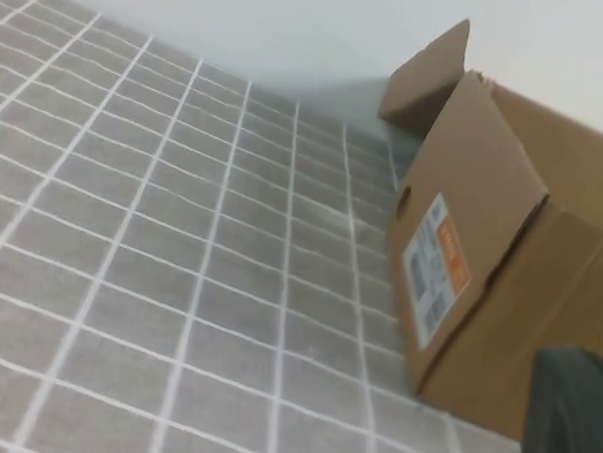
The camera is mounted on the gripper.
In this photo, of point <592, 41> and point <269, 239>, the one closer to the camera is point <269, 239>.
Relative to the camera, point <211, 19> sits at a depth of 75.0 centimetres.
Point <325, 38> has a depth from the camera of 75.9 centimetres.
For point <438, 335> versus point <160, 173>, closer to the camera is point <438, 335>.
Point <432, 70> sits 65.1 centimetres from the camera.
